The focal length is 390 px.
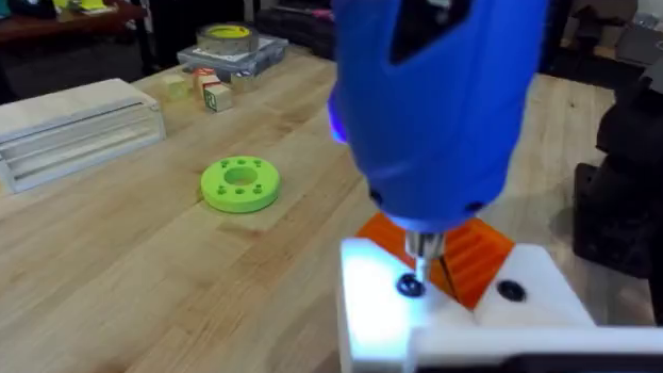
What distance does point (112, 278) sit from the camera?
13.21 inches

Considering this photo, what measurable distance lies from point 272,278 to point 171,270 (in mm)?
92

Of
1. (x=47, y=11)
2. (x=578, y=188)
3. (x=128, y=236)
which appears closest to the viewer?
(x=128, y=236)

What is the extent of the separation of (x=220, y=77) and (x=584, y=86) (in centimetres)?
73.6

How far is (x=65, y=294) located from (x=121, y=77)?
285.6 cm

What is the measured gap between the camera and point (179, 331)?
301 mm

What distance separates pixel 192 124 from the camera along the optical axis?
0.564 metres

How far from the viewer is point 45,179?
1.415 ft

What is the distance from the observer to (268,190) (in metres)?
0.424

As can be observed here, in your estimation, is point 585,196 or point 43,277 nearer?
point 43,277

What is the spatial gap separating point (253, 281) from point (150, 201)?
6.44 inches

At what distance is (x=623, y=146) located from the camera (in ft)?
1.223

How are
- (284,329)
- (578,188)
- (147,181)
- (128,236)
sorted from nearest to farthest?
(284,329), (128,236), (147,181), (578,188)

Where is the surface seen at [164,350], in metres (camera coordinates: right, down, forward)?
(-0.126, 0.123, 0.288)

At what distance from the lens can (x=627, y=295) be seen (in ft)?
1.209

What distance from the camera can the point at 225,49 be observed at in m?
0.696

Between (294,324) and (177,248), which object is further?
(177,248)

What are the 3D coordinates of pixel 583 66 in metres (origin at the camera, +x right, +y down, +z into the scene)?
(1.055, -0.500, 1.642)

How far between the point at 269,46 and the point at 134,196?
45.4 centimetres

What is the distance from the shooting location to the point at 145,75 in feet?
8.867

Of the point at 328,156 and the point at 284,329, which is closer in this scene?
the point at 284,329

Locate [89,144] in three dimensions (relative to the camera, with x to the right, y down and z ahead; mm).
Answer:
(-297, -52, 473)

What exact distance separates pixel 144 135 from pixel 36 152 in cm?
11.8
